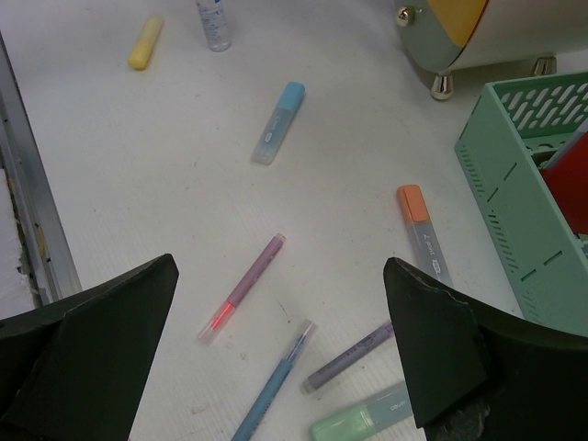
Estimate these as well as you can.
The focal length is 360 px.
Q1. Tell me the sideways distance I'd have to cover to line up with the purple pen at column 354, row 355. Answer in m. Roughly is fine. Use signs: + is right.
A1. +0.06

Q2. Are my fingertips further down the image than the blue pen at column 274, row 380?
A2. no

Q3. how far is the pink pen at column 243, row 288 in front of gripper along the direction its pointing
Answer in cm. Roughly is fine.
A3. 8

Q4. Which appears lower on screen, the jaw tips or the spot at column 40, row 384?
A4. the spot at column 40, row 384

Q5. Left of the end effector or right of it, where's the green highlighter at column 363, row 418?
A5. right

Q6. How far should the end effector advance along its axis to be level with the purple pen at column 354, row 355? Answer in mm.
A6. 23

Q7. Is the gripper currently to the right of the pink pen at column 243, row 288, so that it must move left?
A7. yes

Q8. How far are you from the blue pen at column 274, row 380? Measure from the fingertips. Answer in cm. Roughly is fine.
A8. 17

